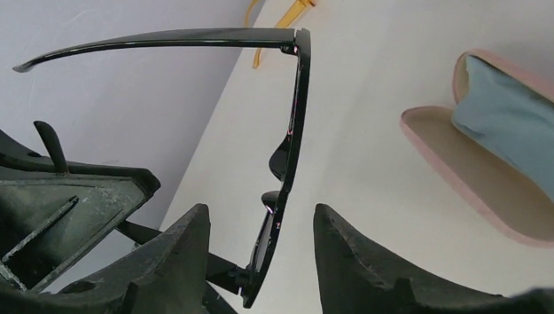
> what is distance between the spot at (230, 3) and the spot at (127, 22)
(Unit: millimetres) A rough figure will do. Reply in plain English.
It's about 214 millimeters.
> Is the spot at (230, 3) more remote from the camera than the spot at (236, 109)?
Yep.
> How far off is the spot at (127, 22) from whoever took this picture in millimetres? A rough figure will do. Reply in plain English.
That's 683 millimeters.
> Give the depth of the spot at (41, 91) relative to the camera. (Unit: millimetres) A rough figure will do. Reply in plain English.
Estimated at 628 millimeters.
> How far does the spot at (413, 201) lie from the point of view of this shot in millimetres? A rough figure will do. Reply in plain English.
I'd say 352 millimeters.
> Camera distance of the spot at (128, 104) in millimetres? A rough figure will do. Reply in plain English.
708 millimeters, roughly.
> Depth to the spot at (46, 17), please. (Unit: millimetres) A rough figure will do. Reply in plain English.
It's about 615 millimeters away.
